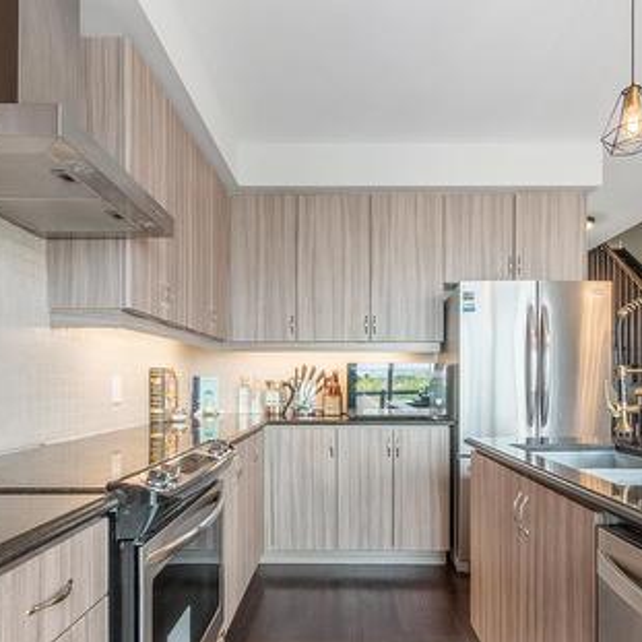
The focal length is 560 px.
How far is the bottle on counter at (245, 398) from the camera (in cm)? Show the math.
Endpoints: (244, 377), (244, 415)
True size ≈ 27.7 cm
Apparent size = 415 - 377 = 38 px
Distance from the camera = focal length · true size / apparent size = 560 · 27.7 / 38 = 408.2 cm
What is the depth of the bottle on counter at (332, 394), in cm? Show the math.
Endpoints: (334, 371), (336, 418)
True size ≈ 34.0 cm
Apparent size = √((336 - 334)² + (418 - 371)²) = 47 px
Distance from the camera = focal length · true size / apparent size = 560 · 34.0 / 47 = 405.1 cm
